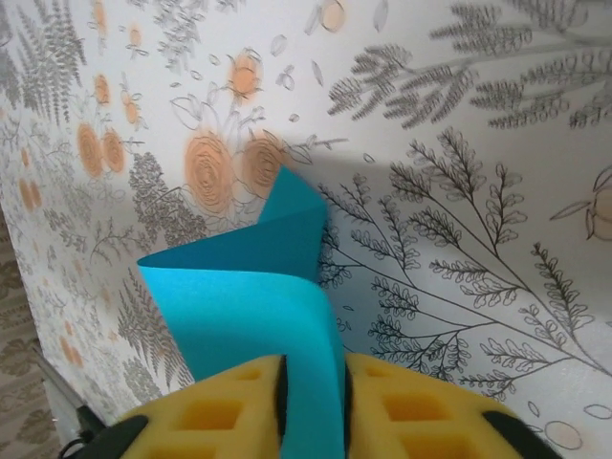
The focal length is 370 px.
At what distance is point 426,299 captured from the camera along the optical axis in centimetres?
12.7

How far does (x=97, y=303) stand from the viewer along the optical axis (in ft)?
1.161

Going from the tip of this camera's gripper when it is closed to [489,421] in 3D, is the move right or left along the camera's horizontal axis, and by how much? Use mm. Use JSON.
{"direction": "right", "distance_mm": 28}

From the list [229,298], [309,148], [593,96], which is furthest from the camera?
[309,148]

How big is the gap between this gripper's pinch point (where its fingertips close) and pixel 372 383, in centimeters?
2.4

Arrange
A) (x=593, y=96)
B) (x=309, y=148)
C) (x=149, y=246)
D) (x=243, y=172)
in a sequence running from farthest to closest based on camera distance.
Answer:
1. (x=149, y=246)
2. (x=243, y=172)
3. (x=309, y=148)
4. (x=593, y=96)

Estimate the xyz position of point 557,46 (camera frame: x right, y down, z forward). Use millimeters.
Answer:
(59, -43, 88)

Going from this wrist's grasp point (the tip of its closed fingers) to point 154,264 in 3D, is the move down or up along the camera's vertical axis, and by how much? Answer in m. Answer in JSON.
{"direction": "up", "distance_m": 0.024}

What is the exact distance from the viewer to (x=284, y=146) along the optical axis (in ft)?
0.496

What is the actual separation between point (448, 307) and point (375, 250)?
0.031 metres

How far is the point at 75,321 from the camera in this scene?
419 mm

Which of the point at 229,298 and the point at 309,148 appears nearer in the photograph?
the point at 229,298

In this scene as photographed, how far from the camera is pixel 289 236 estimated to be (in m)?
0.129

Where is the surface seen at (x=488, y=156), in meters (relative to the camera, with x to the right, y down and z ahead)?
(0.050, -0.020, 0.104)

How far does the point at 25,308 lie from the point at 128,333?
0.437m

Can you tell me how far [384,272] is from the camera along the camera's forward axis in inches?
5.32

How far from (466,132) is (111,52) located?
0.216 m

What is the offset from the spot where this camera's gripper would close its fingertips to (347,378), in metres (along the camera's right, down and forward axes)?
(0.007, -0.004, -0.013)

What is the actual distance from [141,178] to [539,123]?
21.8 centimetres

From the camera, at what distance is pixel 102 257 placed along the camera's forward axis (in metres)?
0.314

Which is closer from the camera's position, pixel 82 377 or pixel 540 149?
pixel 540 149

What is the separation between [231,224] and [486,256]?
0.119 metres

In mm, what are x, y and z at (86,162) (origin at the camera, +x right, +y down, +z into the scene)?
(-172, -52, 287)

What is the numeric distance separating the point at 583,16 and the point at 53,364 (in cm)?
70.8

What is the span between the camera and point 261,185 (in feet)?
0.544

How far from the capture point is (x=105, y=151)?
26.0cm

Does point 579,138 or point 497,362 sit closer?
point 579,138
